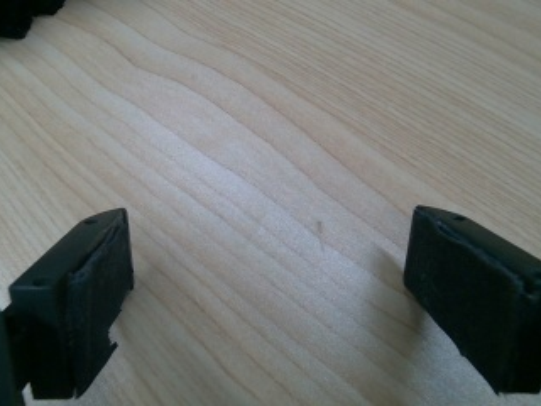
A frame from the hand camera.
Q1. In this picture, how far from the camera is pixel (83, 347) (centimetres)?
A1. About 6 cm.

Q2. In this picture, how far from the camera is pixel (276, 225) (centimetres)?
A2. About 11 cm.

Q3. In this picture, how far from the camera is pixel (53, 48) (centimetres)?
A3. About 14 cm.

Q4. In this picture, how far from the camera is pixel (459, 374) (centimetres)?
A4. About 10 cm.

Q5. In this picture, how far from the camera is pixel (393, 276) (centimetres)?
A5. About 11 cm.

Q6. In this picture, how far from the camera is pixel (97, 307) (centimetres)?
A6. About 6 cm.

